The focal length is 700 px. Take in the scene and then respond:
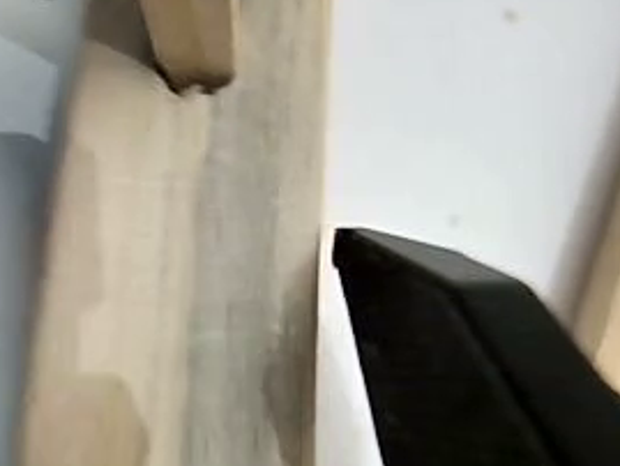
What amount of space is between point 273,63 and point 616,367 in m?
0.064

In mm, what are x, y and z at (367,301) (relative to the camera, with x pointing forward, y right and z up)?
(101, 8, -9)

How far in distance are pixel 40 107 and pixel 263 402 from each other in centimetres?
6.9

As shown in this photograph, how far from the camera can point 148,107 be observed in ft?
0.324

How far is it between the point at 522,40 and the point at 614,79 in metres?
0.016

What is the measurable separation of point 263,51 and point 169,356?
4.6 cm

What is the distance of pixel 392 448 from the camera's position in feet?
0.319

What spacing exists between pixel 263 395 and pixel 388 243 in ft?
0.087

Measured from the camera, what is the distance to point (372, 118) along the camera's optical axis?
12.6 centimetres

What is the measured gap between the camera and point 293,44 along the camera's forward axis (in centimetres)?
10.4

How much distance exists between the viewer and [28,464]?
0.274 feet

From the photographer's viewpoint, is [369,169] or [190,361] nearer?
[190,361]

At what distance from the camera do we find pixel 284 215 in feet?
0.319

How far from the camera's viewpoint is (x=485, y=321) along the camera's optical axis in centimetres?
7.3

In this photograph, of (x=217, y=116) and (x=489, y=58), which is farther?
(x=489, y=58)

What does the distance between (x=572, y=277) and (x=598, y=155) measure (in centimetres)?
2.1

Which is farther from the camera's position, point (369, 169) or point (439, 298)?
point (369, 169)

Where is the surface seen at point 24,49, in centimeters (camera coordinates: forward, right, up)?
(12.2, -5.3, 3.4)

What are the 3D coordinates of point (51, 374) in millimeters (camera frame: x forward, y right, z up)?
(87, -33, -19)

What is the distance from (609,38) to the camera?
0.445 feet

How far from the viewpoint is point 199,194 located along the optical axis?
0.095 m
